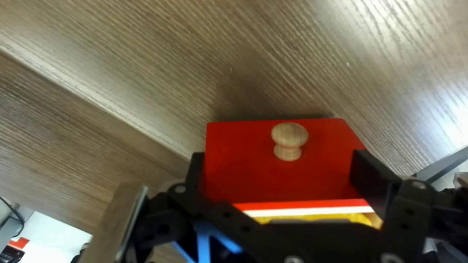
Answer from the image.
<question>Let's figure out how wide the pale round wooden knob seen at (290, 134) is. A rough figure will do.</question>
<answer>That'd be about 0.02 meters.</answer>
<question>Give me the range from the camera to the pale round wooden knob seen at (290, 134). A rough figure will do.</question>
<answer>Around 0.18 meters.</answer>
